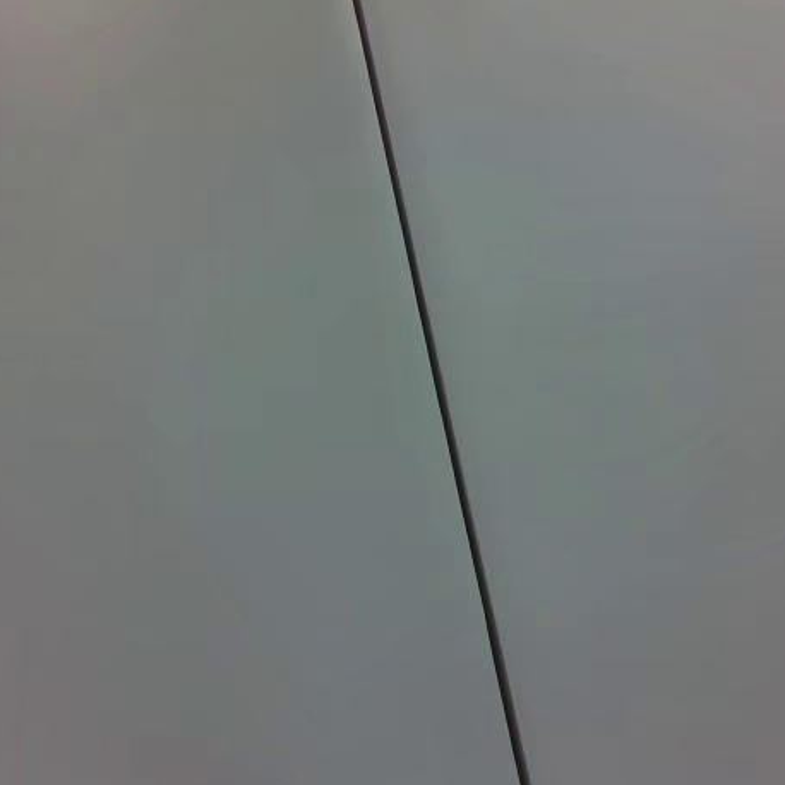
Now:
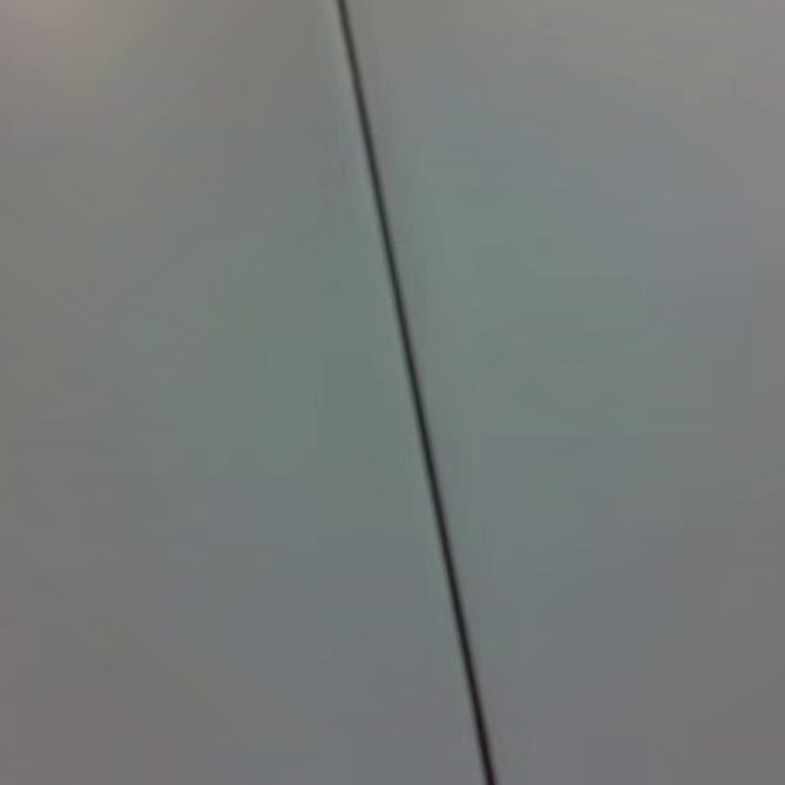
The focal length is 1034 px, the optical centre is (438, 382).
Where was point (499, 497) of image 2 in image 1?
[512, 426]
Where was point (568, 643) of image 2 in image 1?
[575, 557]
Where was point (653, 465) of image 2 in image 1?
[656, 398]
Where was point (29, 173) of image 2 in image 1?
[71, 107]
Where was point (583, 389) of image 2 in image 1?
[591, 328]
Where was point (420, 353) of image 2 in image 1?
[438, 292]
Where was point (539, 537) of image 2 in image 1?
[548, 462]
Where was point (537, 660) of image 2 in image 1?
[546, 572]
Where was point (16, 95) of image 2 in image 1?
[56, 31]
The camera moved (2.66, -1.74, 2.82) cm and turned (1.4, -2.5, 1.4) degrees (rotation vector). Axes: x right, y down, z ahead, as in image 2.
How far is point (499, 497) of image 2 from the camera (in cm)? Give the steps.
In image 1: (512, 426)
Lens distortion: small
Without the rotation = (512, 426) rotated by (-1.4, 2.5, -1.4) degrees = (559, 449)
Disparity in x = 559 - 499 = 60 px
Pixels from centre = 559 - 438 = 121 px
Depth = (focal length * move right - pixels from centre * move ahead) / disparity = (1034 * 2.66 - 121 * 2.82) / 60 = (2750.44 - 341.22) / 60 = 2409.22 / 60 = 40.2 cm
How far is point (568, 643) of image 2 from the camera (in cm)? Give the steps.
In image 1: (575, 557)
Lens distortion: small
Without the rotation = (575, 557) rotated by (-1.4, 2.5, -1.4) degrees = (627, 580)
Disparity in y = 580 - 643 = -63 px
Pixels from centre = 580 - 382 = 198 px
Depth = (focal length * move down - pixels from centre * move ahead) / disparity = (1034 * (-1.74) - 198 * 2.82) / (-63) = (-1799.16 - 558.36) / (-63) = -2357.52 / (-63) = 37.4 cm
